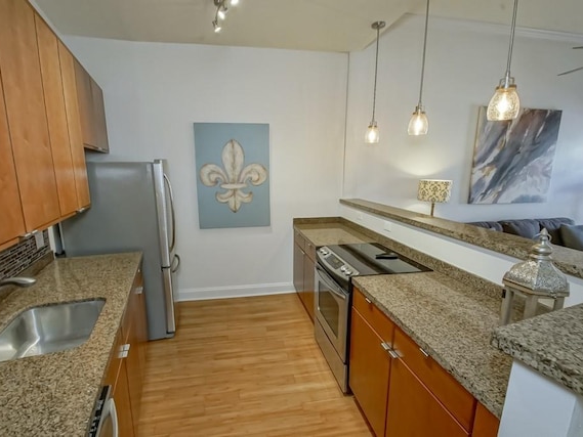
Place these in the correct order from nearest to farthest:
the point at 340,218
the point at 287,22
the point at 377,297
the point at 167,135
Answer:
the point at 377,297
the point at 287,22
the point at 167,135
the point at 340,218

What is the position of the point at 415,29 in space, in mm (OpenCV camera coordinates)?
(1339, -2053, 3156)

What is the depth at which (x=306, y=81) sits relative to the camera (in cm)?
325

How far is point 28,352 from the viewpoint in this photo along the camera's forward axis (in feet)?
4.65

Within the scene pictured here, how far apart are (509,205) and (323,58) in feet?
10.3

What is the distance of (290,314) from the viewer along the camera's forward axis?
3122mm

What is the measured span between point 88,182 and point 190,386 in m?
1.74

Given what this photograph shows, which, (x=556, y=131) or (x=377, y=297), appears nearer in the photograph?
(x=377, y=297)

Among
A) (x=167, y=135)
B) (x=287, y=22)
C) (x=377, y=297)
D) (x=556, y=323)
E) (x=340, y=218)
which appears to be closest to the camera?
(x=556, y=323)

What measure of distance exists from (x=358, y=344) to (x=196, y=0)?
2.68 metres

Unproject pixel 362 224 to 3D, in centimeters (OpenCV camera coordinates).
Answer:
(74, 6, 307)

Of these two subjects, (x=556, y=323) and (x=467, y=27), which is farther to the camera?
(x=467, y=27)

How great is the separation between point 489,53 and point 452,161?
1.31 m

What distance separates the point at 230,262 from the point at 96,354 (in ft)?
7.66

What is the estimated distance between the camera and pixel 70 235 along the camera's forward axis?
227 cm

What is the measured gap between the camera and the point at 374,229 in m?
2.80

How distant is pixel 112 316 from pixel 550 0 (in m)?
4.21

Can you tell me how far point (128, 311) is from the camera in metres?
1.65

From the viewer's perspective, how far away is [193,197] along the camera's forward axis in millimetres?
3212

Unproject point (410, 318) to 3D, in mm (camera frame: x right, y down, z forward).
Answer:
(542, 459, 1333)

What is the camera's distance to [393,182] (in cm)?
352

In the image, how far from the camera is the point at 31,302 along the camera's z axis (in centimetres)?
151
